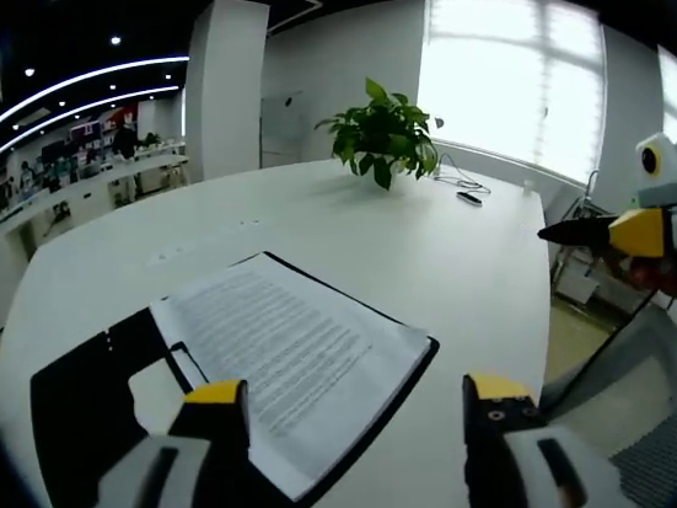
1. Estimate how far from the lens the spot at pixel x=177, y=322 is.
Close to 0.262 m.
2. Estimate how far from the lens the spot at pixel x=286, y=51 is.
Close to 2.842 m.
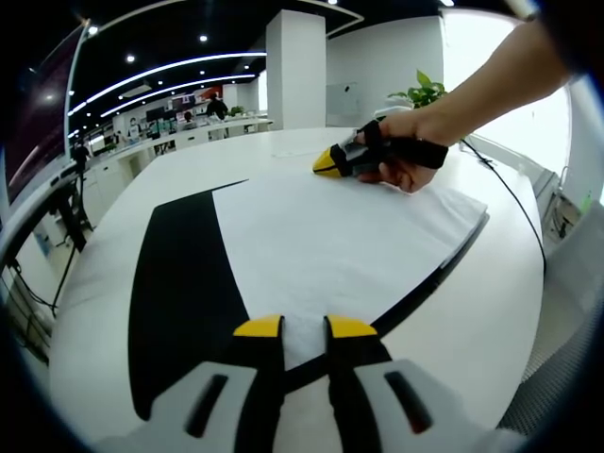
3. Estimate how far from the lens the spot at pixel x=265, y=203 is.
Close to 0.259 m.
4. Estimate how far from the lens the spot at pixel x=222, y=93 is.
Close to 5.283 m.
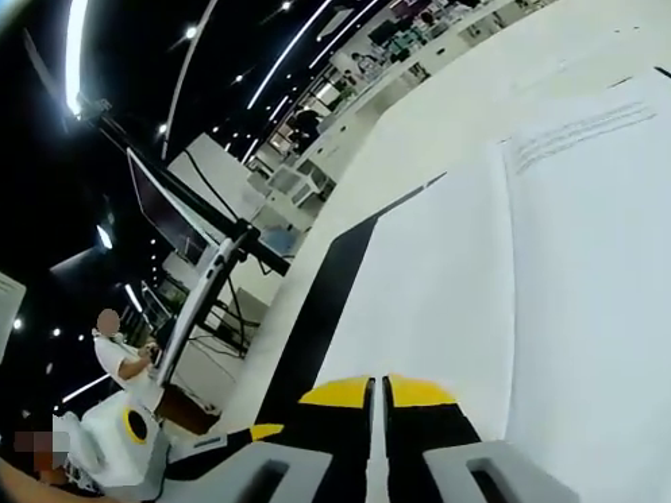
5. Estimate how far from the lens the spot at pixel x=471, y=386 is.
Close to 0.116 m.
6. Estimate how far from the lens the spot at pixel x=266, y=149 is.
Close to 5.285 m.
